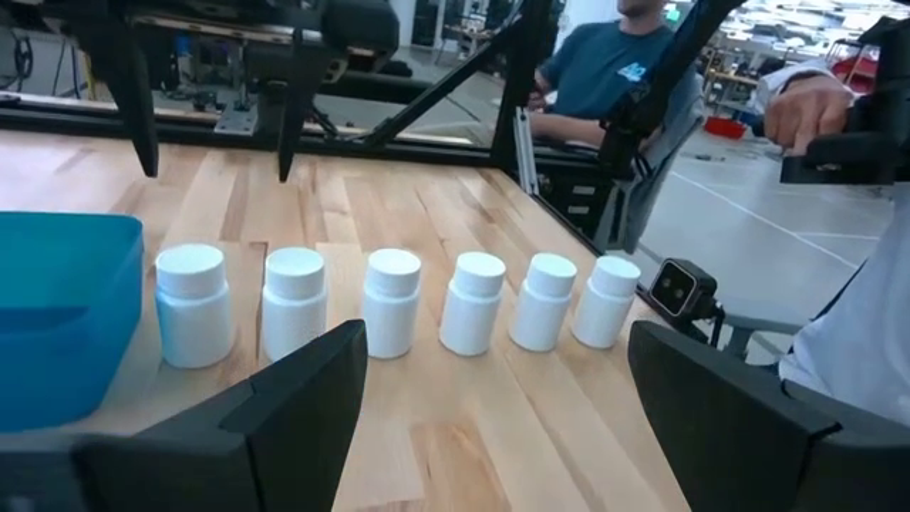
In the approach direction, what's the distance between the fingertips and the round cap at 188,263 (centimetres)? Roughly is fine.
15
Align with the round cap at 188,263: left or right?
left
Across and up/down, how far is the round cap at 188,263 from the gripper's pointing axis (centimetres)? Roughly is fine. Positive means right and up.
-17, -4
